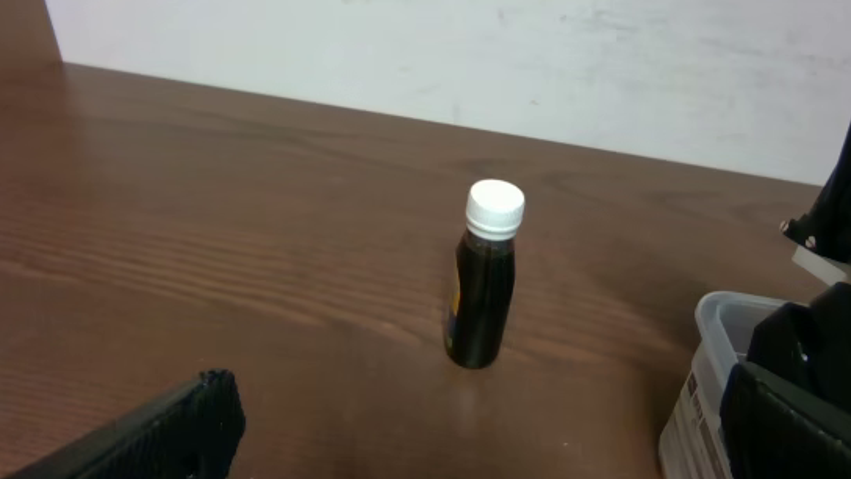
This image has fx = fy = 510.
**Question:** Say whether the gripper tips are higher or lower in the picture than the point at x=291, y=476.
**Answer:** higher

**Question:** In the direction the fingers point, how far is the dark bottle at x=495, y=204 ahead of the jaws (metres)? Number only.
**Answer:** 0.164

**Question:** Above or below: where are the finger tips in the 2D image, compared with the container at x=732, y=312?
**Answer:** below

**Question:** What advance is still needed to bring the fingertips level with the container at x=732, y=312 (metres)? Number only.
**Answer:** 0.117

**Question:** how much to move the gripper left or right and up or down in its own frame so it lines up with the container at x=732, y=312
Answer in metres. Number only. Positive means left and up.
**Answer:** (-0.120, -0.070)

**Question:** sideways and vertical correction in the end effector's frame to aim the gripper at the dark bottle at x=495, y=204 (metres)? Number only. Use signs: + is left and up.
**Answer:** (-0.013, -0.038)

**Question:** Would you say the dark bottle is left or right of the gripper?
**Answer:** right

